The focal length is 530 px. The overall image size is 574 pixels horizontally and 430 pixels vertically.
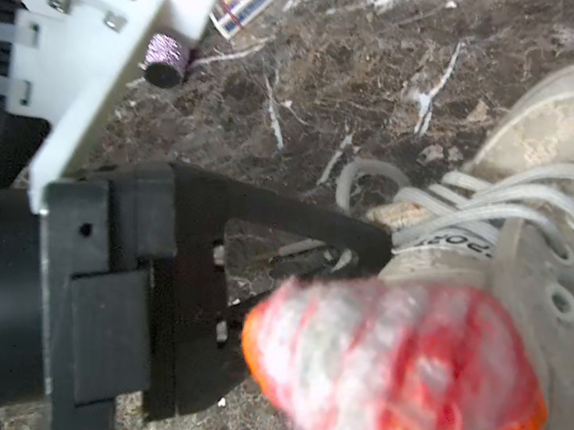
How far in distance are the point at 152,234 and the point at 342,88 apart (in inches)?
10.27

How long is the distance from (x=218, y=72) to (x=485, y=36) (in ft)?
0.814

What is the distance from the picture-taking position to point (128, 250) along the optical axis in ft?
0.435

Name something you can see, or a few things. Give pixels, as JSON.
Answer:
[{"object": "red-and-white insole", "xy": [390, 364]}]

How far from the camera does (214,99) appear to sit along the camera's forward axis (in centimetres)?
45.6

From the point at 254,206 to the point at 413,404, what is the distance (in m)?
0.098

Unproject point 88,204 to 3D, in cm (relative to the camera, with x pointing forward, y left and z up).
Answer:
(12.5, 4.2, 0.3)

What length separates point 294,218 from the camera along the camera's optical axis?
171 mm

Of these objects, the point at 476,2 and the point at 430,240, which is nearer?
the point at 430,240

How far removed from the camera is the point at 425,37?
1.123 ft

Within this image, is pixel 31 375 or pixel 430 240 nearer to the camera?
pixel 31 375

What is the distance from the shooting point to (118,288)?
12.8 cm

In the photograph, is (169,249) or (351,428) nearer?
(351,428)

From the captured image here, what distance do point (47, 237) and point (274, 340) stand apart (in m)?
0.063

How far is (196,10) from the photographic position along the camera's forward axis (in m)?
0.154

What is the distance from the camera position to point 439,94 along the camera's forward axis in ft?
1.020

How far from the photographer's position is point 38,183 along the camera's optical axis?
0.465 ft

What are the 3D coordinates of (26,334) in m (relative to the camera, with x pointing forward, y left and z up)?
(0.144, 0.061, -0.025)
